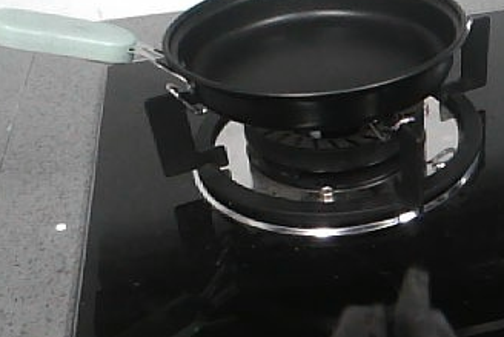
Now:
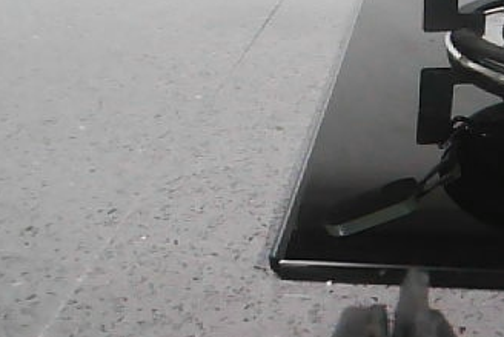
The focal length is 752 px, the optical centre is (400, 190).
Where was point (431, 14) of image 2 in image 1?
[169, 163]
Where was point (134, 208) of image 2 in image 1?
out of view
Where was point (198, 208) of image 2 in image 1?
out of view
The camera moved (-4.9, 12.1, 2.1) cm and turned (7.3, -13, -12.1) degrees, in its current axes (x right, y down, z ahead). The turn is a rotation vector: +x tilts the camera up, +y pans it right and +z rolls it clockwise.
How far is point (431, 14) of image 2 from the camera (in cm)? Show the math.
Same point in image 1: (169, 163)
Lens distortion: small
Corrected for the turn = (169, 163) rotated by (-7.3, 13, 12.1) degrees = (346, 229)
Disparity in y = 229 - 14 = 215 px
Pixels from centre = 229 - 190 = 39 px
Depth = (focal length · move down - pixels from centre · move ahead) / disparity = (752 · 12.1 - 39 · 2.1) / 215 = (9099.2 - 81.9) / 215 = 9017.3 / 215 = 41.9 cm
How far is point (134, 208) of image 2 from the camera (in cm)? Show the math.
Same point in image 1: out of view, so can't triangulate
Estimated depth ≈ 28.5 cm
